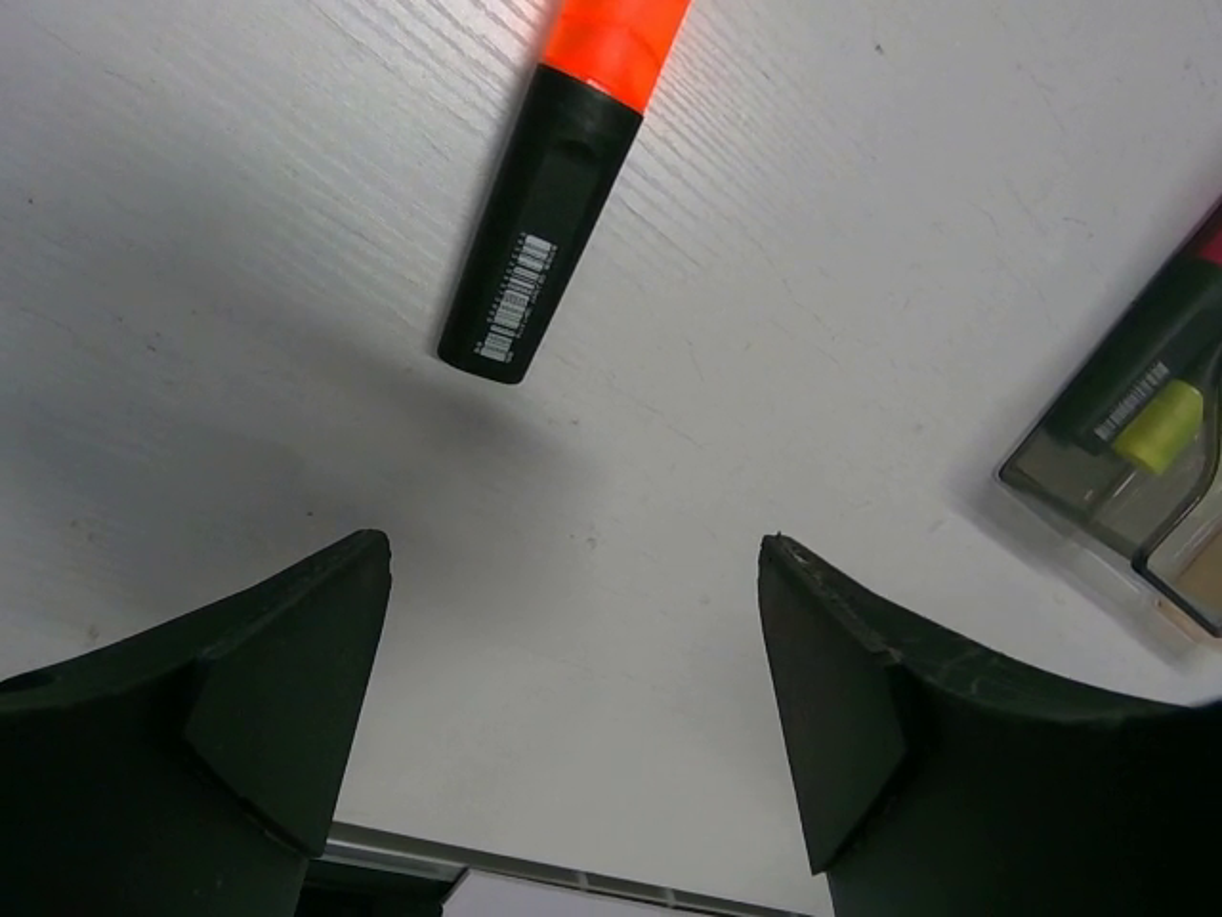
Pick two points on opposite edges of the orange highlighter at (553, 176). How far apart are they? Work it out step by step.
Real span ≈ 2.6 cm
Opposite edges: (505, 157), (606, 198)
Span in the image = √((606 - 505)² + (198 - 157)²) = 109 px
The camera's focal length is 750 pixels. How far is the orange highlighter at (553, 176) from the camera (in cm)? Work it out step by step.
Distance = focal length · real span / span in the image = 750 · 2.6 / 109 = 17.9 cm
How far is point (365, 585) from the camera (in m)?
0.14
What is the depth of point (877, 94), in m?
0.20
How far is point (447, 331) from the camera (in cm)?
18.8
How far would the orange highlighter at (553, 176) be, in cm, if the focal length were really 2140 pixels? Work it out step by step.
Distance = focal length · real span / span in the image = 2140 · 2.6 / 109 = 51.0 cm
